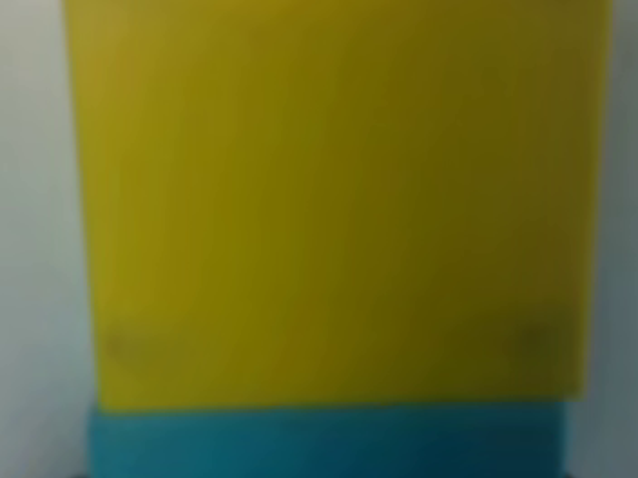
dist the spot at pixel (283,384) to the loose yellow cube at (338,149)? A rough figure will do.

0.02 m.

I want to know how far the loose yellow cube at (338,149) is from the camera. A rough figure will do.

0.09 m.

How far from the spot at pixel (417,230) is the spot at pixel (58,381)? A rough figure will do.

0.06 m.

